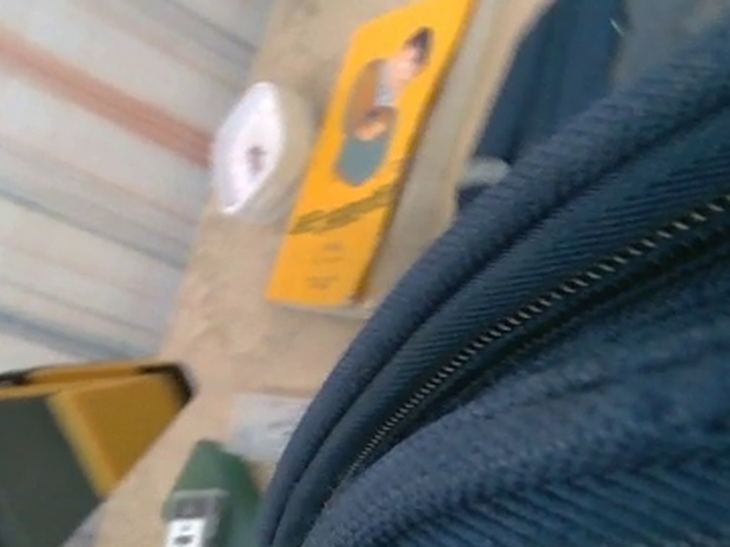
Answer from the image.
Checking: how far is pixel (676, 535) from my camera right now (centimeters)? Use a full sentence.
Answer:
The estimated depth of pixel (676, 535) from the camera is 5.5 centimeters.
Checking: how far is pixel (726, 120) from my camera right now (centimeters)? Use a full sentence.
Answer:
The estimated depth of pixel (726, 120) from the camera is 7.1 centimeters.
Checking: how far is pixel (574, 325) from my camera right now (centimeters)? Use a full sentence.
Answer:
The estimated depth of pixel (574, 325) from the camera is 8.0 centimeters.
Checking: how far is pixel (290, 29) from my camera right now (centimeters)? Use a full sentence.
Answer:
The estimated depth of pixel (290, 29) from the camera is 73.8 centimeters.
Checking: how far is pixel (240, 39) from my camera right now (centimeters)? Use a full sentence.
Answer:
The estimated depth of pixel (240, 39) from the camera is 82.1 centimeters.
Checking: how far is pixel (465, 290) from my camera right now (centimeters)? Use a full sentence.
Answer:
The estimated depth of pixel (465, 290) from the camera is 8.4 centimeters.
